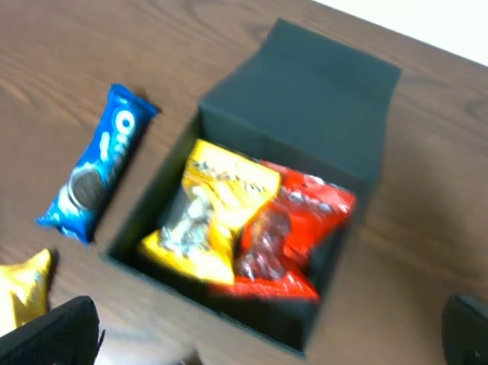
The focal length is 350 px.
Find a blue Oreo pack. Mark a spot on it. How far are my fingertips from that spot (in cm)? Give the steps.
Where the fingertips would meet: pixel (263, 323), depth ≈ 9.5 cm
Blue Oreo pack: pixel (73, 215), depth ≈ 35.8 cm
Forward = object depth − fingertip depth = 35.8 − 9.5 = 26.3 cm
Right of the fingertips ≈ -19.4 cm
Down from the fingertips ≈ -1.3 cm
Total distance = √(forward² + right² + down²) = √(26.3² + (-19.4)² + (-1.3)²) = 32.7 cm
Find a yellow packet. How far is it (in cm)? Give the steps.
Location: (229, 184)
Opposite edges: (181, 273), (239, 155)
Size in pixels = √((239 − 181)² + (273 − 155)²) = 131 px
True size ≈ 13.7 cm
Distance = focal length × true size / size in pixels = 350 × 13.7 / 131 = 36.6 cm
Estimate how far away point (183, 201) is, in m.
0.361
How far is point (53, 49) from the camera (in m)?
0.480
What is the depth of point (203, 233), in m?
0.358
